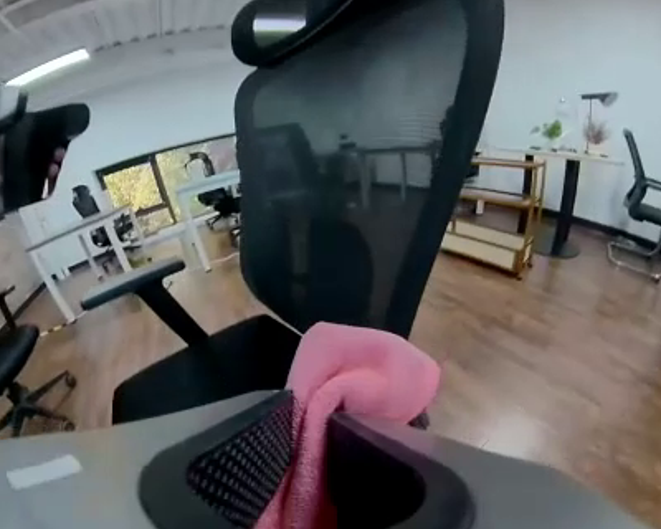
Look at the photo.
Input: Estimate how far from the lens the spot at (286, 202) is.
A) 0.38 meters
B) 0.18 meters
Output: A
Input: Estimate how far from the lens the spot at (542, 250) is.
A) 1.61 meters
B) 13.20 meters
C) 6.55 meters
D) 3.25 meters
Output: A
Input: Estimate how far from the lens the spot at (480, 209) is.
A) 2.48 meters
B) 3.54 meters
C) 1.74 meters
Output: A
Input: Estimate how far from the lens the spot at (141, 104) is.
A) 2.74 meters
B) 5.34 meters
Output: A
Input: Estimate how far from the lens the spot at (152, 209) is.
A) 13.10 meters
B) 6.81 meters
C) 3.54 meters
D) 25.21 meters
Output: C
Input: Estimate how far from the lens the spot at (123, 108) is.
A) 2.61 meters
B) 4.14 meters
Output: A
